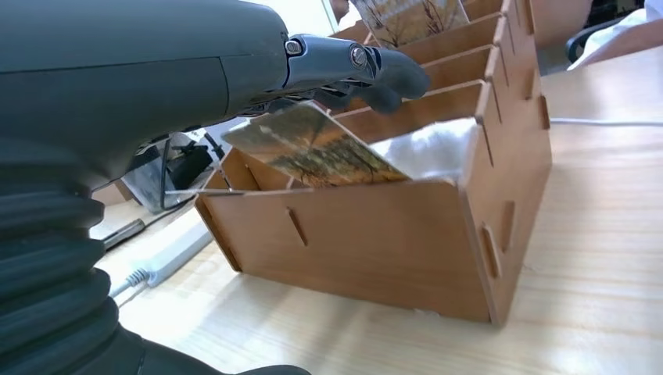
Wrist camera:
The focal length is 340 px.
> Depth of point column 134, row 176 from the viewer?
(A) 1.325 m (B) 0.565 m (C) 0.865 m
(B)
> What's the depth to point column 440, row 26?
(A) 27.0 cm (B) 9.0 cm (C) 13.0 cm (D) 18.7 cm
(D)
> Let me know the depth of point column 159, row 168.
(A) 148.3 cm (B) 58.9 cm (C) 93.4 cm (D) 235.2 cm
(B)
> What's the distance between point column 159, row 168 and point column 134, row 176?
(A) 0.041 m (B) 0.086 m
(A)
